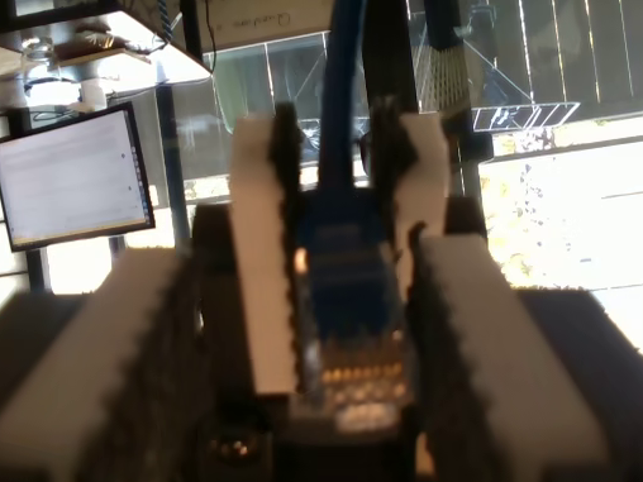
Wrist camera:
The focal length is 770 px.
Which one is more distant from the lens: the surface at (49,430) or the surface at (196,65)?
Of the surface at (49,430) and the surface at (196,65), the one sitting further away is the surface at (196,65).
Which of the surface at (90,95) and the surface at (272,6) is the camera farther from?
In terms of distance to the camera, between the surface at (90,95) and the surface at (272,6) the larger belongs to the surface at (272,6).
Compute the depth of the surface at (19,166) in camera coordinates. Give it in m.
The surface at (19,166) appears at a camera distance of 2.17 m.
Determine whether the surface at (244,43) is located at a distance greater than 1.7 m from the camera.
Yes.
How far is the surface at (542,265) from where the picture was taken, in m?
The depth of the surface at (542,265) is 2.98 m.
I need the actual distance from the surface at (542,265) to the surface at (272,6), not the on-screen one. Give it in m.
The direct distance between the surface at (542,265) and the surface at (272,6) works out to 1.41 m.
